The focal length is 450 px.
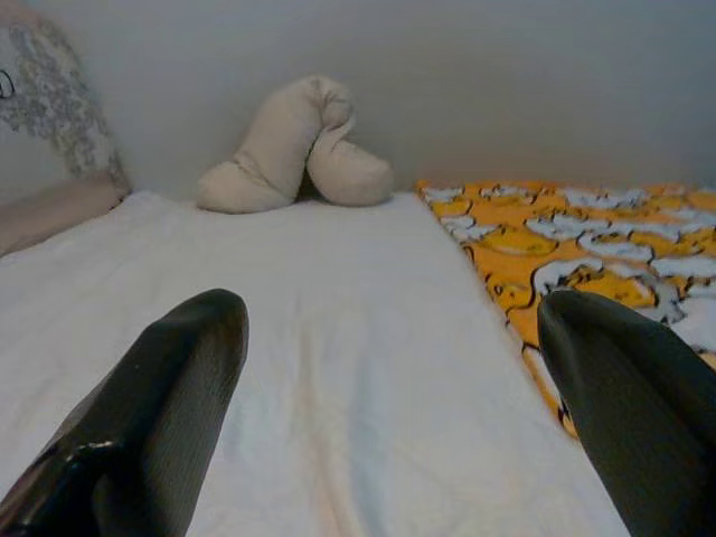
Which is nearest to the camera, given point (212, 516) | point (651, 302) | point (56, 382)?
point (212, 516)

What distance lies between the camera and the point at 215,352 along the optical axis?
8.4 cm

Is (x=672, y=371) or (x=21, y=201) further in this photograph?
(x=21, y=201)

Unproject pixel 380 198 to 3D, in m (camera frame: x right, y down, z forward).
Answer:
(0.054, -0.156, 1.049)

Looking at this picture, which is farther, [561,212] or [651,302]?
[561,212]

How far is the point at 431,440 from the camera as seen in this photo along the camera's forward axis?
0.35m

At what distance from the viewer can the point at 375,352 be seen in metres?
0.46

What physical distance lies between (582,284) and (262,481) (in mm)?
463

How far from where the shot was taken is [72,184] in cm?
101.6

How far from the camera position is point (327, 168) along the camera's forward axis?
40.41 inches

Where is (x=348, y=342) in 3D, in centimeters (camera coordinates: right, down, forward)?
(-1.0, 8.1, 48.4)

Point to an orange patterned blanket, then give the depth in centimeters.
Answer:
(582,239), 76.2 centimeters

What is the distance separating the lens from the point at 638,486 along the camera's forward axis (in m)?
0.07

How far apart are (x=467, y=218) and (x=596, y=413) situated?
33.06 inches

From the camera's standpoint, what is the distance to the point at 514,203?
1.00 metres

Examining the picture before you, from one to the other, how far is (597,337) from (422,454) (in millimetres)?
283

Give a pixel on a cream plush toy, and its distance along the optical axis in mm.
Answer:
[293,147], 1026 mm

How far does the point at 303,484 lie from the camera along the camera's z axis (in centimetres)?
30.9
